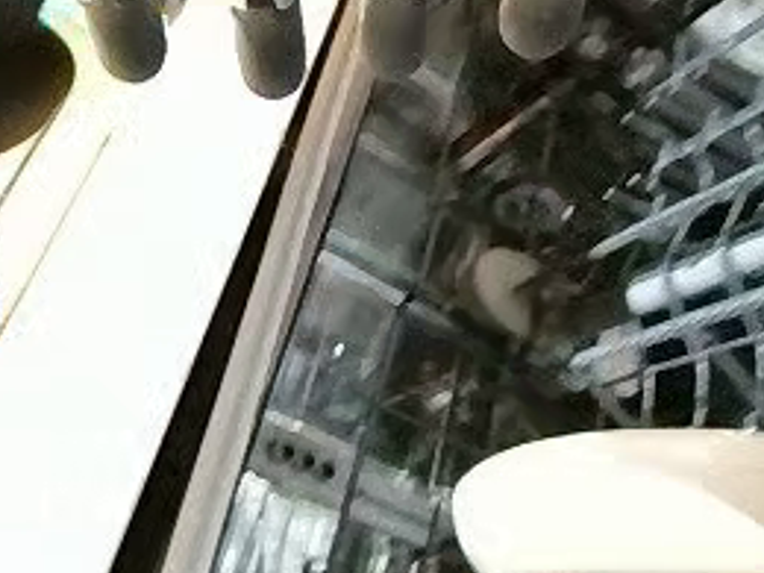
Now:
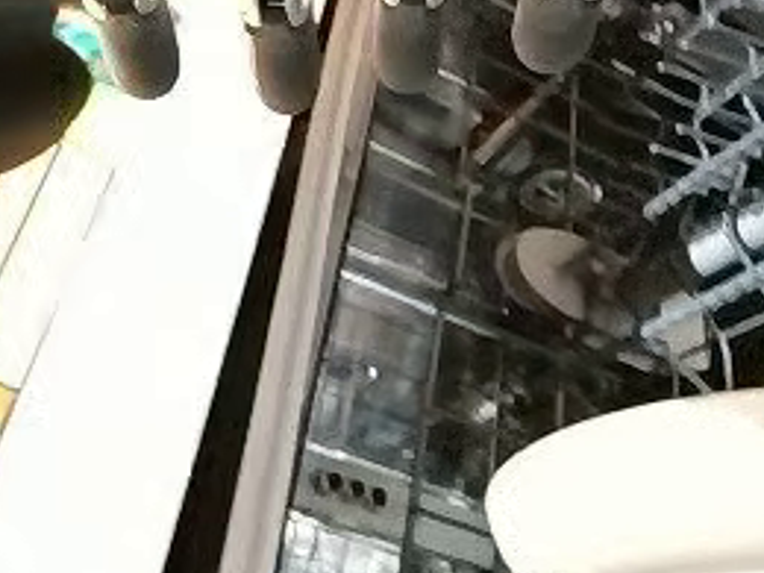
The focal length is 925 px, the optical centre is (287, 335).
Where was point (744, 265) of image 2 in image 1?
[673, 313]
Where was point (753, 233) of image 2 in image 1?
[687, 284]
